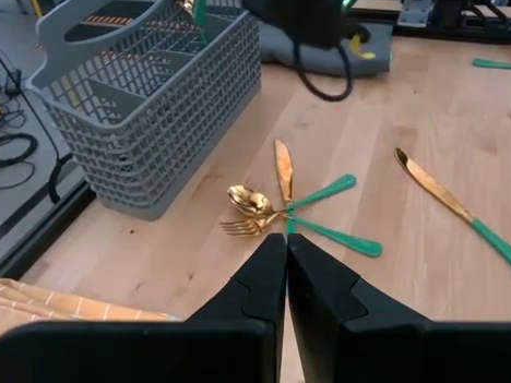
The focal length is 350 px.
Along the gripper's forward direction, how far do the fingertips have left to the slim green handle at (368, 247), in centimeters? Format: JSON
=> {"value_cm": 21.4}
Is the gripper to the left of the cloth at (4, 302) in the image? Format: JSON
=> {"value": false}
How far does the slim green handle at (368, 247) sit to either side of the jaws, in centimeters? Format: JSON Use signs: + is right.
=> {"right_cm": 10.0}
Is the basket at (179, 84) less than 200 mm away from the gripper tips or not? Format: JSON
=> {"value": false}
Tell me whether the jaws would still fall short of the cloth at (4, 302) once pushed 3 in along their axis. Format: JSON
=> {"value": true}
